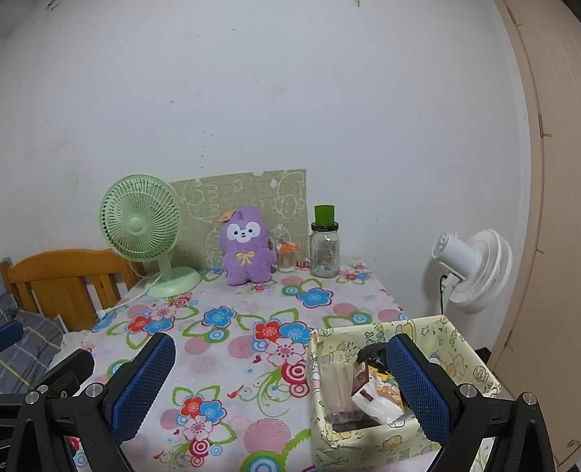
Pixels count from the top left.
Prompt: Tell me if the spot at pixel (490, 347) is farther away than the spot at pixel (488, 294). Answer yes or no.
Response: yes

Prompt: Where along the depth axis is the spot at pixel (353, 411), counting from the camera (mm)? Reply in plain English.
Response: Maybe 209 mm.

Prompt: Need depth of the spot at pixel (490, 329) from the camera. I need it in mm. Reply in plain English.
Response: The spot at pixel (490, 329) sits about 995 mm away.

